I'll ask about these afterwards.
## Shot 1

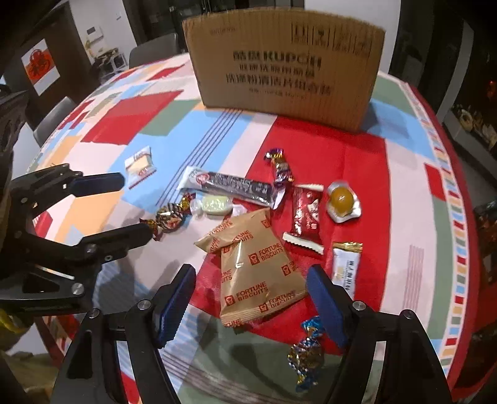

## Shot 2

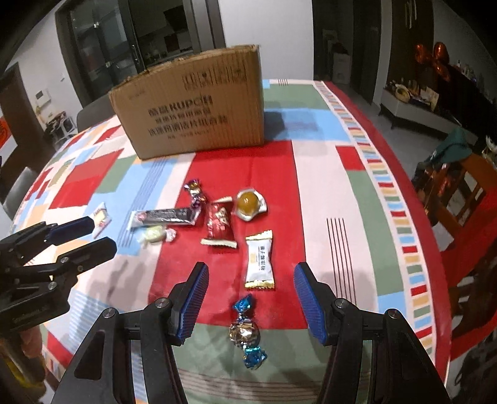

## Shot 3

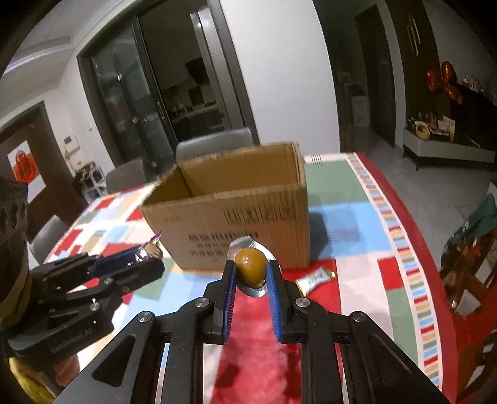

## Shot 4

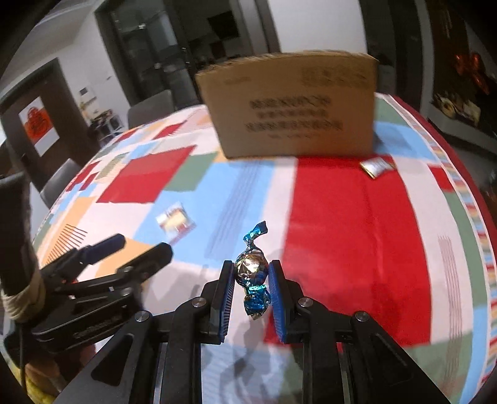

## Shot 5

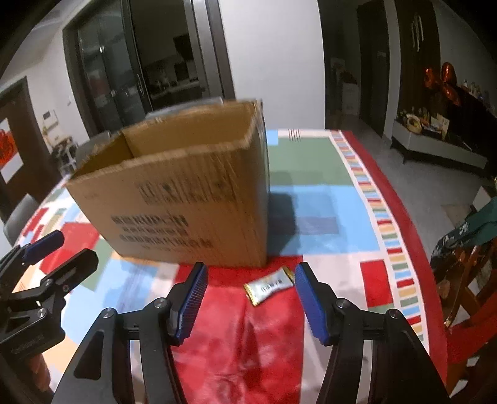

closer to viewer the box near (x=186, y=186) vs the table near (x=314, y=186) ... The box.
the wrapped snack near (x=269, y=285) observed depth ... 19.3 cm.
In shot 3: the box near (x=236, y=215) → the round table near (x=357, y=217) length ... 25.1 cm.
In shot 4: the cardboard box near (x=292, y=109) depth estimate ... 21.5 cm.
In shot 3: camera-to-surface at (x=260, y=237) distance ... 24.3 cm.
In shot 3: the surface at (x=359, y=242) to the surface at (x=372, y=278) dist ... 7.4 cm.
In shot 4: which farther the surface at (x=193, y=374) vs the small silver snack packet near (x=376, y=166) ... The small silver snack packet near (x=376, y=166).
